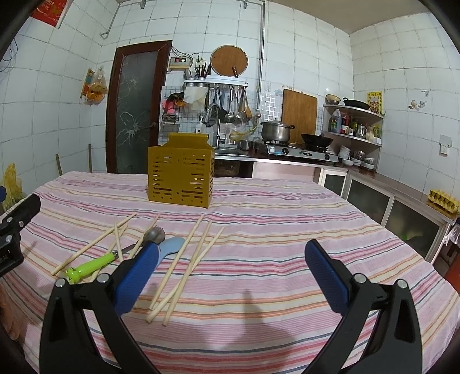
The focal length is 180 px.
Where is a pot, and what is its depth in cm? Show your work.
Location: (275, 131)
Opposite edges: (261, 130), (290, 132)
Size in pixels = √((290 - 261)² + (132 - 130)²) = 29 px
True size ≈ 23.3 cm
Depth = focal length · true size / size in pixels = 180 · 23.3 / 29 = 144.6 cm
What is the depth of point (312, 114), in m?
1.693
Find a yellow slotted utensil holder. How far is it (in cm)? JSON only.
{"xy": [180, 175], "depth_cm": 38.6}
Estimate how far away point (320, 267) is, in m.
0.083
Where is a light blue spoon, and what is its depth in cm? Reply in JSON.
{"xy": [170, 245], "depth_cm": 25.0}
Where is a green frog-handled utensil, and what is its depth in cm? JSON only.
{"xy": [88, 265], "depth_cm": 15.7}
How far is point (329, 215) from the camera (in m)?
0.379
